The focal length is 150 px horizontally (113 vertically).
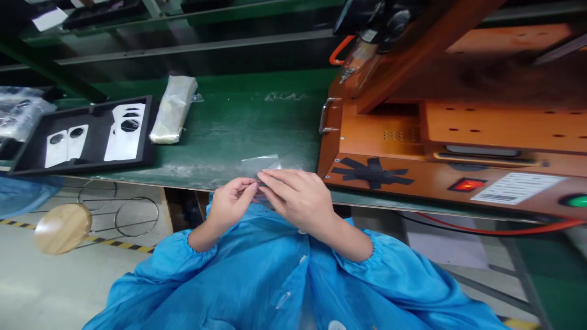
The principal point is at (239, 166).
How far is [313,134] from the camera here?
1.188 ft

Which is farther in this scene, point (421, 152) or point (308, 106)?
point (308, 106)

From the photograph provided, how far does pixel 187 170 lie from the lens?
38.4 centimetres

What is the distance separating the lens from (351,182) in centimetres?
26.5

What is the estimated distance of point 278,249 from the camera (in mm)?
276

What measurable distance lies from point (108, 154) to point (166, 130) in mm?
198

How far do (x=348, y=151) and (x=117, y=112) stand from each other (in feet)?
1.956

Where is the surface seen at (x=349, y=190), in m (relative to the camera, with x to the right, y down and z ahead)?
(0.247, 0.071, 0.331)

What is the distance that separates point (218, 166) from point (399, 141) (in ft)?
1.114

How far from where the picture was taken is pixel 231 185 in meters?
0.258

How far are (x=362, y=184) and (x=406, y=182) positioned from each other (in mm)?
60

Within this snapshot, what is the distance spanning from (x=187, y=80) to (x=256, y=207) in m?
0.551

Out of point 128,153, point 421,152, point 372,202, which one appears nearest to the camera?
point 421,152

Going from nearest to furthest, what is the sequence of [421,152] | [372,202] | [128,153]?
1. [421,152]
2. [372,202]
3. [128,153]

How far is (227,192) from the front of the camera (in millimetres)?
250

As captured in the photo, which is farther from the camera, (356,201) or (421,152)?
(356,201)

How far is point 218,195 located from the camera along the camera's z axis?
25.0 cm

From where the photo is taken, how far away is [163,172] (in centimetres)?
39.6

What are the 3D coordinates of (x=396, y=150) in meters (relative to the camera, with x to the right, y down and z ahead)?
(0.239, -0.034, 0.224)

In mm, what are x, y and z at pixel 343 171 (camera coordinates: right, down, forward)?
(180, 11, 256)

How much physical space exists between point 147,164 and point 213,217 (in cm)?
30.1

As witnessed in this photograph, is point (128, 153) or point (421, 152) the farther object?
point (128, 153)

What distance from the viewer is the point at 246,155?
1.225 ft
